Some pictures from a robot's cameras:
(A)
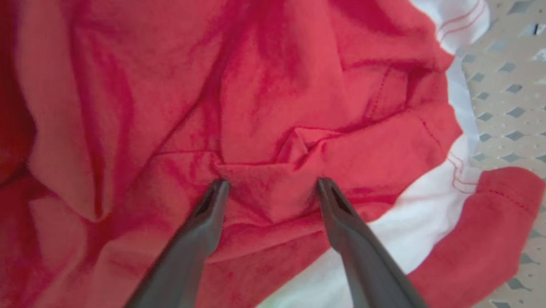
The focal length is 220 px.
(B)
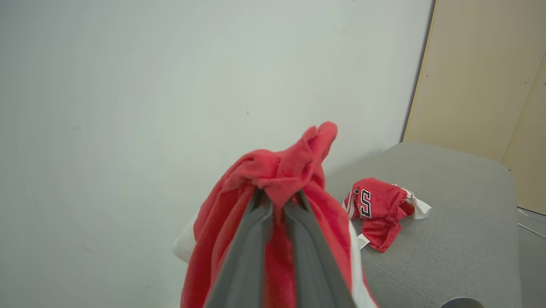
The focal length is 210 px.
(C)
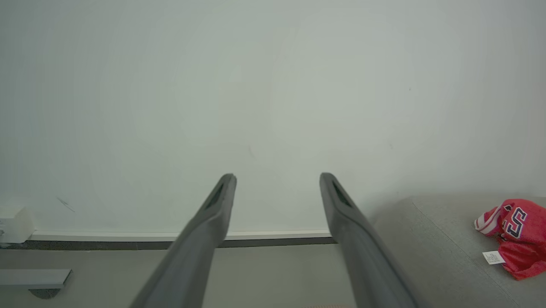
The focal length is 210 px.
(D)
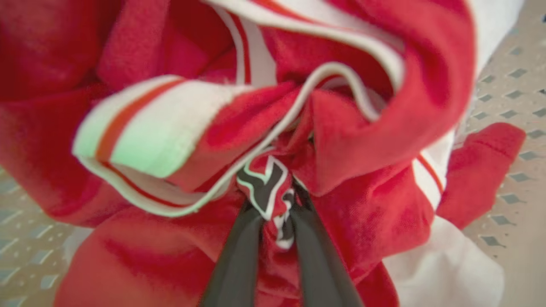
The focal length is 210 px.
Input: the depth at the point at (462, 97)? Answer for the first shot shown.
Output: around 13.3 centimetres
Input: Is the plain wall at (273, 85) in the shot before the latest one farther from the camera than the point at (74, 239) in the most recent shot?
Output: yes
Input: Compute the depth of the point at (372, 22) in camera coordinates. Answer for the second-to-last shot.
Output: around 46.2 centimetres
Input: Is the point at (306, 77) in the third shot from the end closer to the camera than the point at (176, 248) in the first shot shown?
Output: no
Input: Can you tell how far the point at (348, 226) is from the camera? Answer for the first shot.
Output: around 7.6 centimetres
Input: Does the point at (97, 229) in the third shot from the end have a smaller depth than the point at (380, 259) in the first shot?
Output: no
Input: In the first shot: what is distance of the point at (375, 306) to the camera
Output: around 5.6 centimetres
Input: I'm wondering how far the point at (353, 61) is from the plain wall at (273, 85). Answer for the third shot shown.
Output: around 20.4 centimetres
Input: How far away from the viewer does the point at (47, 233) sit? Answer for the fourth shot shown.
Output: around 10.0 centimetres
